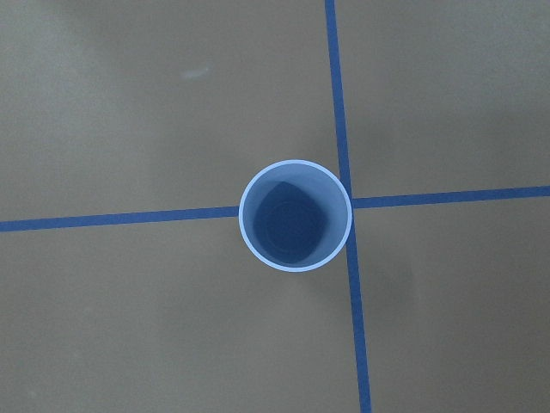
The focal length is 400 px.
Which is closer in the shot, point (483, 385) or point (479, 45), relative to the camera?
point (483, 385)

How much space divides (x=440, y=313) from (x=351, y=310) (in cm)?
8.3

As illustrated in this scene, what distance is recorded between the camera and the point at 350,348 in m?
0.374

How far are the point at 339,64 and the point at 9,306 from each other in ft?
1.314

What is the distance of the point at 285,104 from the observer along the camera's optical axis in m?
0.400

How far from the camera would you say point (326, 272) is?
0.382 meters

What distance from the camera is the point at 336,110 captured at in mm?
398

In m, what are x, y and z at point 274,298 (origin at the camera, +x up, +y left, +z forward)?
(-0.085, 0.001, 0.380)

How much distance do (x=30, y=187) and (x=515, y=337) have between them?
488mm

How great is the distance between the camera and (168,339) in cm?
37.7

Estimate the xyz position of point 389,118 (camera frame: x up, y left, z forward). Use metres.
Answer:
(0.090, -0.113, 0.397)

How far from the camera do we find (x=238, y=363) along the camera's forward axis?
0.374m

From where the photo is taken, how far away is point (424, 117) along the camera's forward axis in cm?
39.6

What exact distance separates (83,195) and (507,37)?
17.87 inches

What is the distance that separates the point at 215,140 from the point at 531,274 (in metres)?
0.330

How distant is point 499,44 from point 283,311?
1.132 feet

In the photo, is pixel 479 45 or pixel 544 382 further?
pixel 479 45

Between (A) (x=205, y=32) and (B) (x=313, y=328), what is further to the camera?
(A) (x=205, y=32)

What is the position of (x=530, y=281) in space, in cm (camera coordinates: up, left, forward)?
(-6.9, -24.2, 37.8)

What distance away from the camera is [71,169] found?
395 millimetres

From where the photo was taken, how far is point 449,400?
14.47 inches
